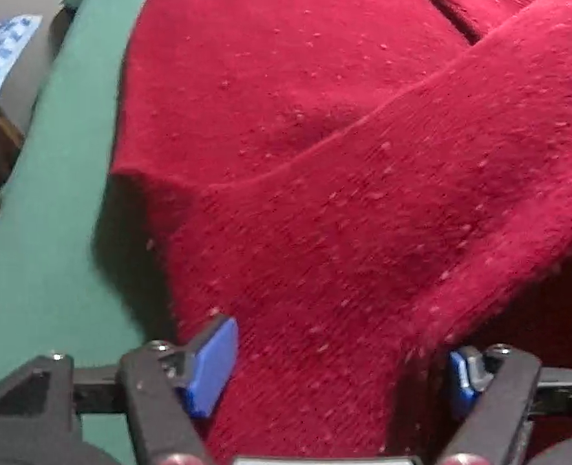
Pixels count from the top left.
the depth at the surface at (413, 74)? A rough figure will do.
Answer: Roughly 0.26 m.
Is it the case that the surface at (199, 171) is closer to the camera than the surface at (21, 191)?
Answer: yes
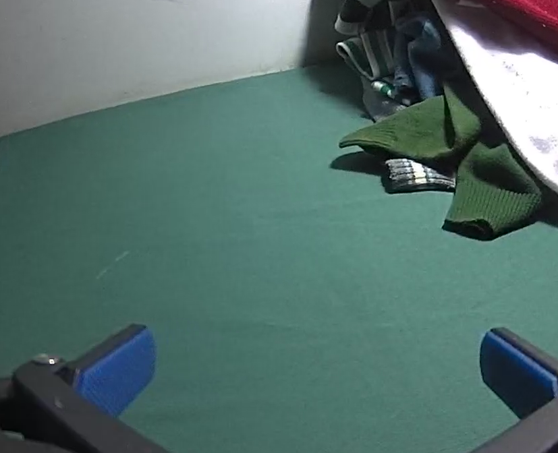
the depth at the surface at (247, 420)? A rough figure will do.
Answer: Roughly 0.29 m.
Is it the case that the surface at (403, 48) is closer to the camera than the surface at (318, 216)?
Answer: no
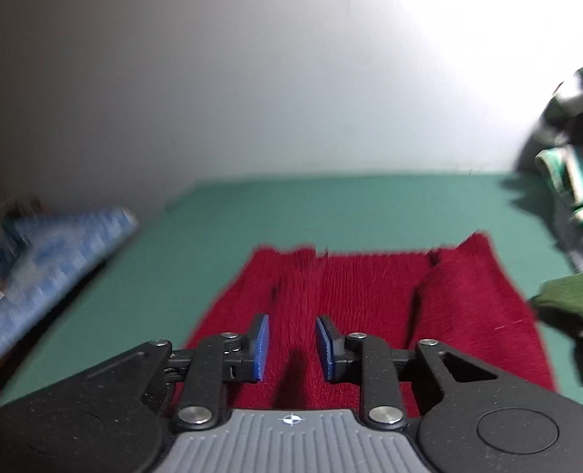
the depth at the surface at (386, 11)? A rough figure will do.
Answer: Roughly 0.30 m.
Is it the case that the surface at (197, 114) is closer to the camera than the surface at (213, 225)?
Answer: no
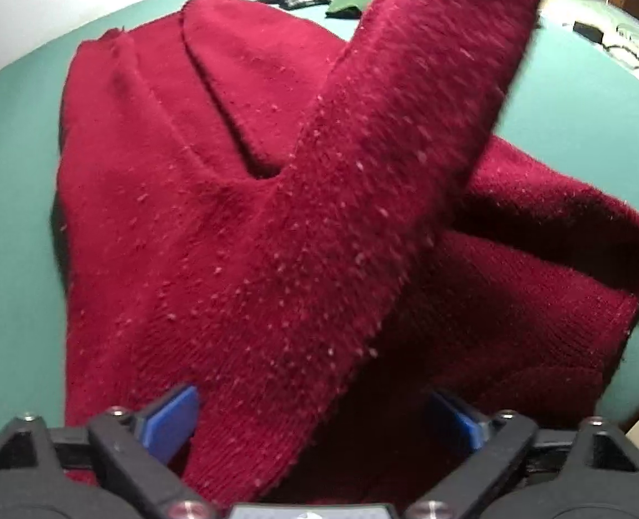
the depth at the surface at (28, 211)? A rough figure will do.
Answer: Roughly 0.26 m.
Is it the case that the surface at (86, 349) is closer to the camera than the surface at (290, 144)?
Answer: yes
